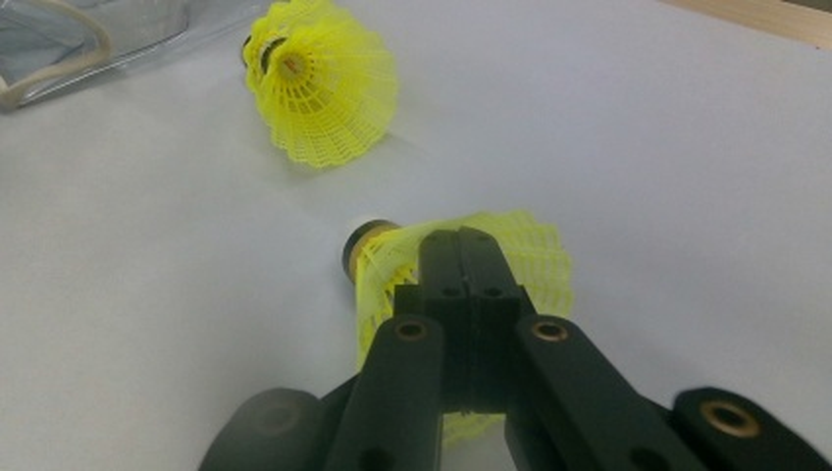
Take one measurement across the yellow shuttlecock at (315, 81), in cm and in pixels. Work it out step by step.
Actual span ≈ 6.5 cm
Opposite edges: (259, 107), (386, 49)
Span in pixels = √((386 - 259)² + (107 - 49)²) = 140 px
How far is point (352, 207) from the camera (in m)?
0.19
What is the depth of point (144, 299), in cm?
16.6
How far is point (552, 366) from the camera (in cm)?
6.3
